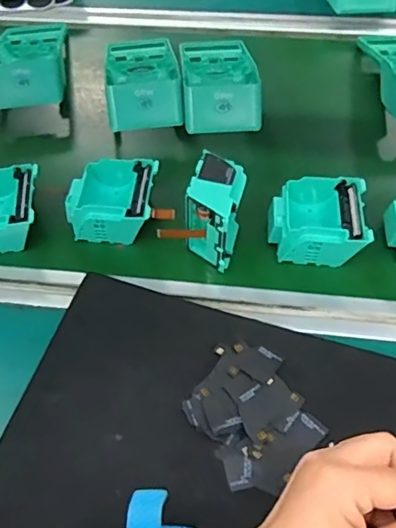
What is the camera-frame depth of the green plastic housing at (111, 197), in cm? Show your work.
Edges: (65, 208), (152, 208)
Actual size across the line of sight ≈ 8.2 cm
Apparent size = 152 - 65 = 87 px
Focal length ≈ 510 px
Distance = focal length × actual size / apparent size = 510 × 8.2 / 87 = 48.1 cm
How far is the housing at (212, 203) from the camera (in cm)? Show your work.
Edges: (221, 157), (204, 259)
Actual size across the line of sight ≈ 8.9 cm
Apparent size = √((221 - 204)² + (259 - 157)²) = 103 px
Distance = focal length × actual size / apparent size = 510 × 8.9 / 103 = 44.1 cm
